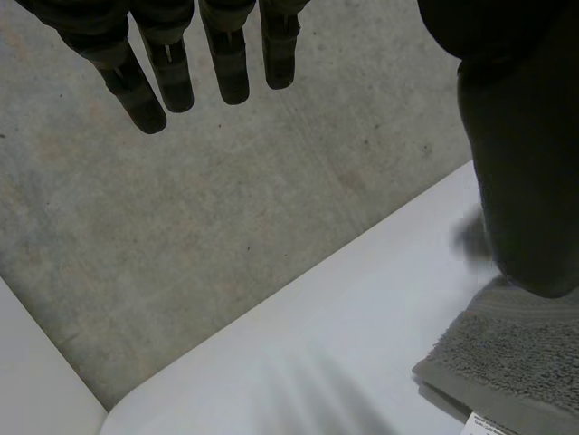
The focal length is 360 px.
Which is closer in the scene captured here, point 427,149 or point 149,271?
point 149,271

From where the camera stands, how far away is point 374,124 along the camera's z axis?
71.1cm

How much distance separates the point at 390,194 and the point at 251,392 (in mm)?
478

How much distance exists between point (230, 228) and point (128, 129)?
243 millimetres

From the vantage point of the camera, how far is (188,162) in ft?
2.063

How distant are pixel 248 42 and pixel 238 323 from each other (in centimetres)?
50.7

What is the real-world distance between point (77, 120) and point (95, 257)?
0.230 m

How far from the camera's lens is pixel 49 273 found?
23.01 inches

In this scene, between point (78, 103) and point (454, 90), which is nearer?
point (78, 103)

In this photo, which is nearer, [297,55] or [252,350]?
[252,350]

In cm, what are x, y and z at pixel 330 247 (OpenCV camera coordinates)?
(7.9, 5.4, 69.8)

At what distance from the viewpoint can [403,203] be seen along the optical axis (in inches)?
28.79

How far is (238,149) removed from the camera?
649mm

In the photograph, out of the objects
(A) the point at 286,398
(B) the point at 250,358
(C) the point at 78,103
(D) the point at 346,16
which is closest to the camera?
(A) the point at 286,398

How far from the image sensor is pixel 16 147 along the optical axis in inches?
22.28

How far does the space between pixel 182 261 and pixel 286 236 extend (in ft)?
0.641

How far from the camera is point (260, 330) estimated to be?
55.2 centimetres

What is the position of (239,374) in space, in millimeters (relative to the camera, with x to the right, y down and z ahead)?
(-66, 200, 459)

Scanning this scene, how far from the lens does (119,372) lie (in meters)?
0.618

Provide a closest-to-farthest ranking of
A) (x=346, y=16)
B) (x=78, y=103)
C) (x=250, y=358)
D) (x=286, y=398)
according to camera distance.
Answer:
(x=286, y=398)
(x=250, y=358)
(x=78, y=103)
(x=346, y=16)

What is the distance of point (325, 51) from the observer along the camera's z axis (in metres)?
0.679

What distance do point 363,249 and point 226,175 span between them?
0.915ft

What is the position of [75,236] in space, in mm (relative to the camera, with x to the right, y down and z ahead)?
(-360, 28, 591)
